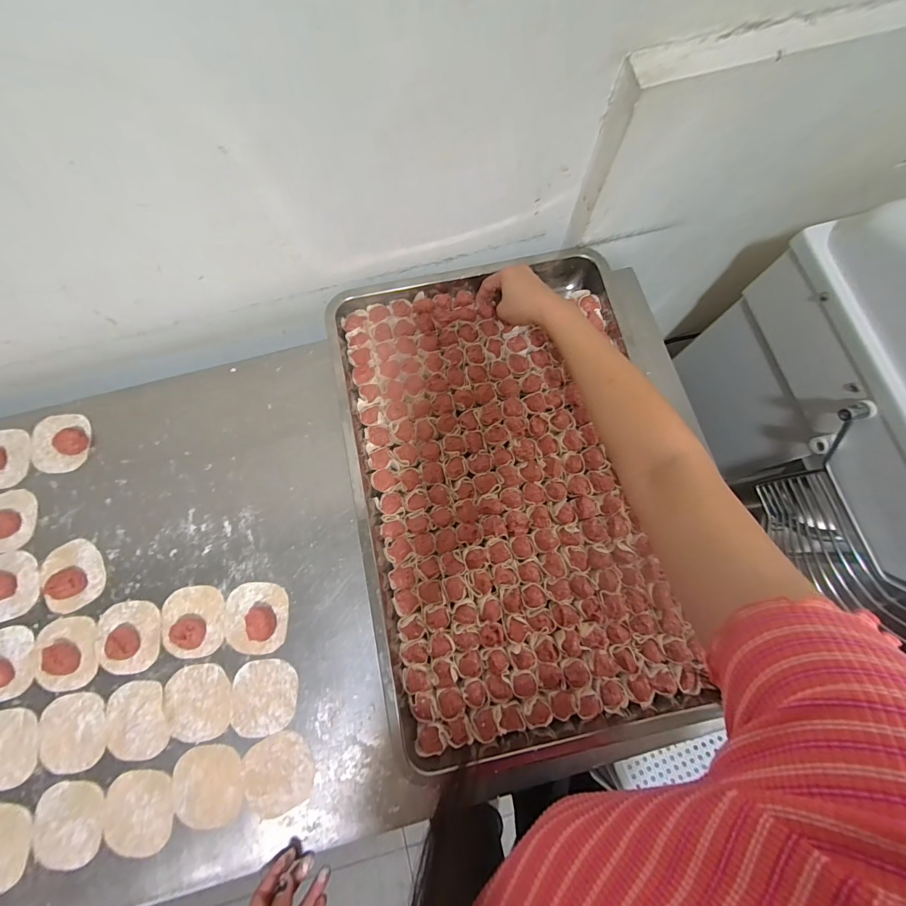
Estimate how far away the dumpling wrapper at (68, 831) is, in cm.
45.6
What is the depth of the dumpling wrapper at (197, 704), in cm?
48.1
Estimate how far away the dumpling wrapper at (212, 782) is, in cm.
46.0
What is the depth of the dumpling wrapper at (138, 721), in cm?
47.9
